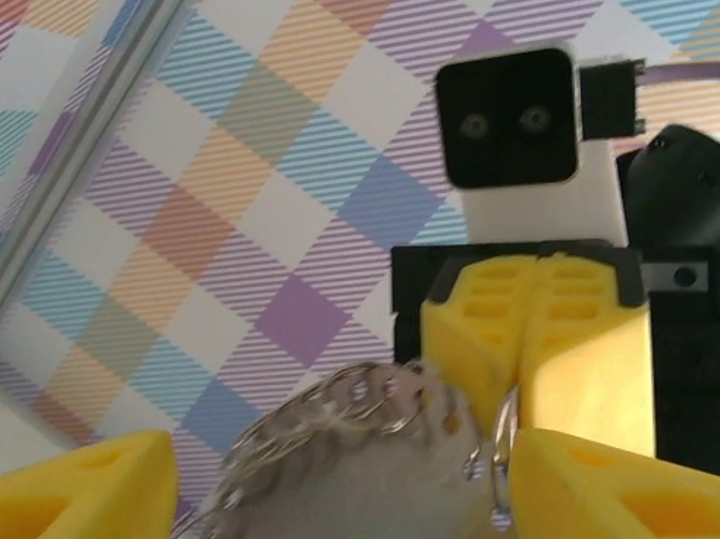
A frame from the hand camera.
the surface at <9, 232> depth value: 68.4 centimetres.
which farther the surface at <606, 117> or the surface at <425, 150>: The surface at <425, 150>.
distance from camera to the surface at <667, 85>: 58.7 centimetres.
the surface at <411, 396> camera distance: 11.9 centimetres.
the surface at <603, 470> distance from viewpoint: 7.7 centimetres.
